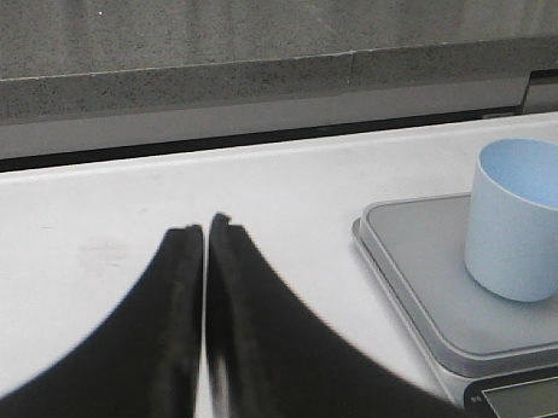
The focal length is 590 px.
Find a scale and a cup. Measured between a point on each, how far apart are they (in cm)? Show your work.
Scale: at (510, 360), depth ≈ 34.8 cm
Cup: at (529, 212), depth ≈ 33.1 cm
Gap in the image plane ≈ 8.9 cm
Depth gap = 34.8 - 33.1 = 1.7 cm
Distance = sqrt(gap in the image plane^2 + depth gap^2) = sqrt(8.9^2 + 1.7^2) = 9.1 cm
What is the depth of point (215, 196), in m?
0.53
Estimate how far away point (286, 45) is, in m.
0.58
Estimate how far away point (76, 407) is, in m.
0.06
